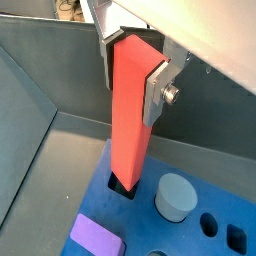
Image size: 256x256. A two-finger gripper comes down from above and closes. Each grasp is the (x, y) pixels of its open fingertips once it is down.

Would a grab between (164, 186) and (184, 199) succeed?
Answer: No

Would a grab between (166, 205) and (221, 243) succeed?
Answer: No

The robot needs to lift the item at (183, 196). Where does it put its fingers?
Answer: [[140, 209], [204, 197]]

